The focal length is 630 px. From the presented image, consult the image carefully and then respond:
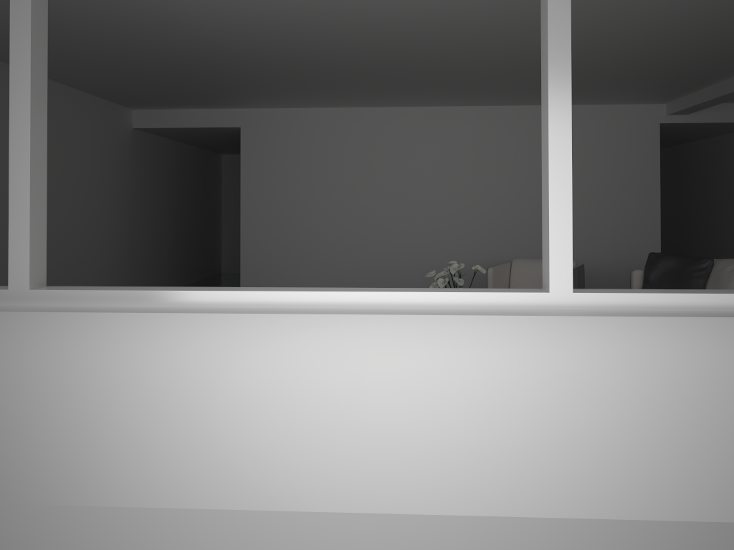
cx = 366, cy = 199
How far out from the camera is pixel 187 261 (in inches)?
400

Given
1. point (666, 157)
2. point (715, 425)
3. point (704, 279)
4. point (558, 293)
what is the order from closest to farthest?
1. point (558, 293)
2. point (715, 425)
3. point (704, 279)
4. point (666, 157)

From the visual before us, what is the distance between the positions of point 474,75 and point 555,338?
13.0 ft

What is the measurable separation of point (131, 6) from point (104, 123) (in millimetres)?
3717

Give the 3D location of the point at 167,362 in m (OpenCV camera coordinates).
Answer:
(-0.82, 0.67, 2.59)

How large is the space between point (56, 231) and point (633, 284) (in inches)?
220

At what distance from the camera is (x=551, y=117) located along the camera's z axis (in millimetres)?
2202

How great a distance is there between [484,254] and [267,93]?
10.8ft

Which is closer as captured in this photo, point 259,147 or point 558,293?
point 558,293

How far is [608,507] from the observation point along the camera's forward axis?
2481mm

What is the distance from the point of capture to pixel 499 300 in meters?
2.20

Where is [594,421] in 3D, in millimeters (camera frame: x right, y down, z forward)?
(897, 877, 2489)

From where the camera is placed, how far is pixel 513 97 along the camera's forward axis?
23.7ft

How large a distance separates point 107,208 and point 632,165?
634 cm

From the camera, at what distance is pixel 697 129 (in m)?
8.34

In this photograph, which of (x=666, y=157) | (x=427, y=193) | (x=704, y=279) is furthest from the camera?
(x=666, y=157)

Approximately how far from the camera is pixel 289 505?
2.55m

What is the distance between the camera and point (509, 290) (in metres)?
2.26

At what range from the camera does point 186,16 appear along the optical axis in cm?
419

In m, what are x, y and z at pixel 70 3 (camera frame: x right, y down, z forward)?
(-1.84, -1.22, 3.92)

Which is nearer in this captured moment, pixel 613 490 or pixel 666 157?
pixel 613 490

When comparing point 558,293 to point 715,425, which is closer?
point 558,293

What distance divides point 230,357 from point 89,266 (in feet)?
16.6
